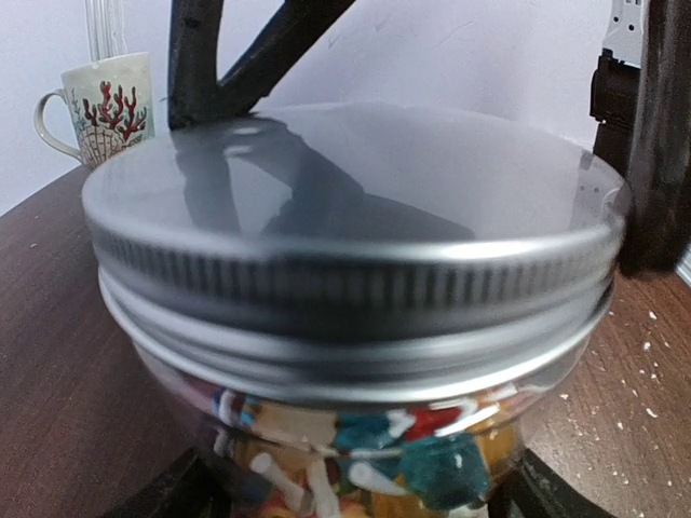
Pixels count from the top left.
Pixel column 162, row 18 sits 17.3 inches from the camera.
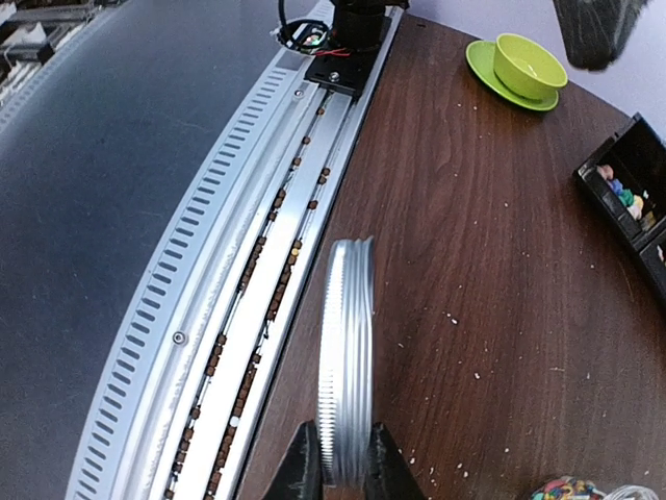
Pixel column 615, row 376 sits 10.7 inches from the camera.
